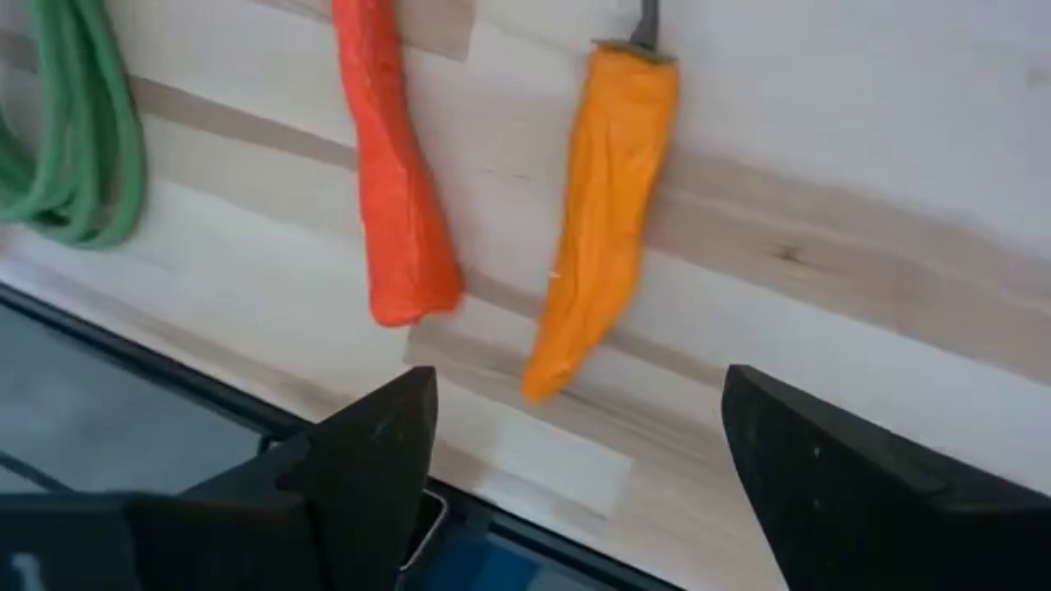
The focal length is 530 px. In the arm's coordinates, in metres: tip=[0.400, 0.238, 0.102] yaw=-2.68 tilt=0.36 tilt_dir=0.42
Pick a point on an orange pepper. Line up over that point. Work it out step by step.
Orange pepper: pixel (600, 207)
Going straight down, the gripper lands at: (658, 261)
Error right in the picture ≈ -0.017 m
Error up in the picture ≈ 0.024 m
Picture right, in the arm's axes = (cos(yaw), sin(yaw)) = (cos(-2.68), sin(-2.68)) = (-0.895, -0.445)
Picture up, in the arm's axes = (-sin(yaw), cos(yaw)) = (0.445, -0.895)
Move = error right × picture right + error up × picture up = -0.017 × (-0.895, -0.445) + 0.024 × (0.445, -0.895) = (0.026, -0.014) m
New position = tip + move = (0.400, 0.238) + (0.026, -0.014) = (0.426, 0.224) m
Length of the move = √(0.026² + (-0.014)²) = 0.030 m
Lined up already (within 0.02 m)? 0.030 ≥ 0.02, so no
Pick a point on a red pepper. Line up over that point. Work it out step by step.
Red pepper: pixel (391, 164)
Going straight down, the gripper lands at: (658, 261)
Error right in the picture ≈ -0.098 m
Error up in the picture ≈ 0.034 m
Picture right, in the arm's axes = (cos(yaw), sin(yaw)) = (cos(-2.68), sin(-2.68)) = (-0.895, -0.445)
Picture up, in the arm's axes = (-sin(yaw), cos(yaw)) = (0.445, -0.895)
Move = error right × picture right + error up × picture up = -0.098 × (-0.895, -0.445) + 0.034 × (0.445, -0.895) = (0.103, 0.013) m
New position = tip + move = (0.400, 0.238) + (0.103, 0.013) = (0.503, 0.251) m
Length of the move = √(0.103² + 0.013²) = 0.104 m
Lined up already (within 0.02 m)? 0.104 ≥ 0.02, so no
